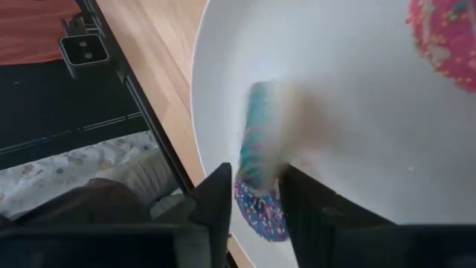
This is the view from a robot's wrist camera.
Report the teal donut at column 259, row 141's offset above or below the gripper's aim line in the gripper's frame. Up by 0.020 metres
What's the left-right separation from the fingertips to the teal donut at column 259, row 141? Left by 0.002 metres
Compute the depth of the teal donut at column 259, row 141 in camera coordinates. Roughly 0.092 metres
